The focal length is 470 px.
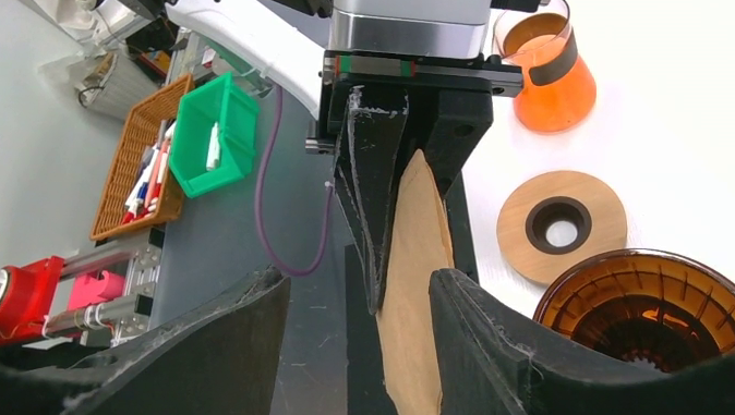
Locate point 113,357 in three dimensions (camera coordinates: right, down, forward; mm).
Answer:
(-40, 23, 72)

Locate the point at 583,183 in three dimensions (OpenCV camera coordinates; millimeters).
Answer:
(212, -23, 461)

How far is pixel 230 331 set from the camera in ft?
0.298

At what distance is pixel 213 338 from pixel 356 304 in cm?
48.7

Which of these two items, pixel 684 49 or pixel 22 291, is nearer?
pixel 684 49

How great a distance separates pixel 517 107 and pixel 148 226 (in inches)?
24.83

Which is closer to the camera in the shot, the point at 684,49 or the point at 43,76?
the point at 684,49

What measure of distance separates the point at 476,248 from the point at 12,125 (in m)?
2.461

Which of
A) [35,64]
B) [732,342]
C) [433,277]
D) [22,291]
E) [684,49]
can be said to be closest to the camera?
[433,277]

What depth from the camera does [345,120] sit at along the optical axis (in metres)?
0.197

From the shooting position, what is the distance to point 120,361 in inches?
2.73

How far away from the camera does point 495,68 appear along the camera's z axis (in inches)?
7.47

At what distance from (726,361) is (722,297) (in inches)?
9.40

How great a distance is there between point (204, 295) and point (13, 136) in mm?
2063

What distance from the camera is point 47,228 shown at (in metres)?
2.188

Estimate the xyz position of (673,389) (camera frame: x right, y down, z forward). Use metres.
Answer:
(0.026, 0.016, 0.040)

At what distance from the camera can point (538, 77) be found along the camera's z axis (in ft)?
1.540

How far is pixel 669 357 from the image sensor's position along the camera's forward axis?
0.271 metres

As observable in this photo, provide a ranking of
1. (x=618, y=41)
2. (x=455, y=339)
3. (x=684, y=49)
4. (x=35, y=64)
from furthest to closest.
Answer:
(x=35, y=64), (x=618, y=41), (x=684, y=49), (x=455, y=339)

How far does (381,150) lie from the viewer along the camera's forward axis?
190mm

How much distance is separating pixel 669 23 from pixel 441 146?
1.568ft

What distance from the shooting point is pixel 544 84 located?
47.6cm

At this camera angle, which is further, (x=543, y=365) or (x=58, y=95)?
(x=58, y=95)
